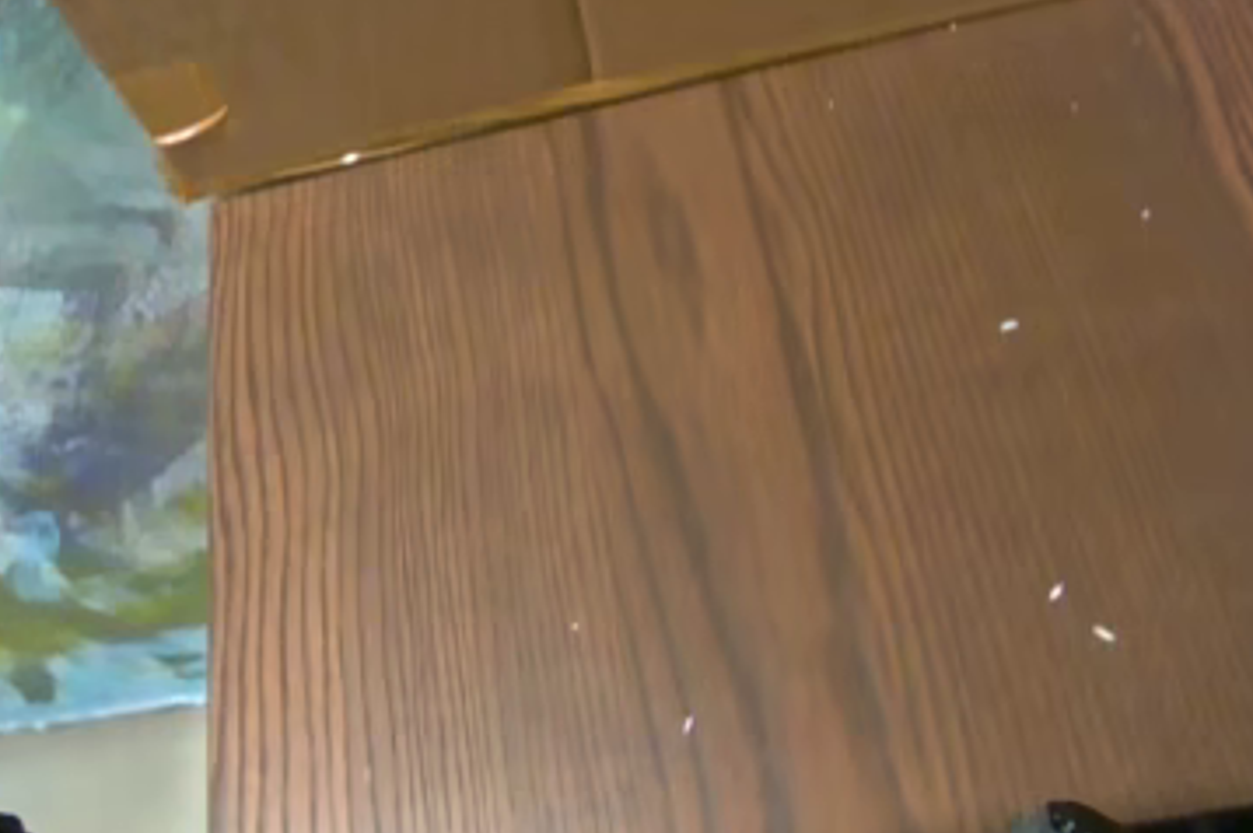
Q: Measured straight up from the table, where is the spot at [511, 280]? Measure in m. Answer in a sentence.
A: Its height is 0.000 m.
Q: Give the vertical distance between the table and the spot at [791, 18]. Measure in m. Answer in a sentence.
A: It's 0.025 m up.
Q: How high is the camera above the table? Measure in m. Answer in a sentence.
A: It's 0.423 m up.
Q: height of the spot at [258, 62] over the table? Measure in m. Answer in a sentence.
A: It's 0.074 m up.
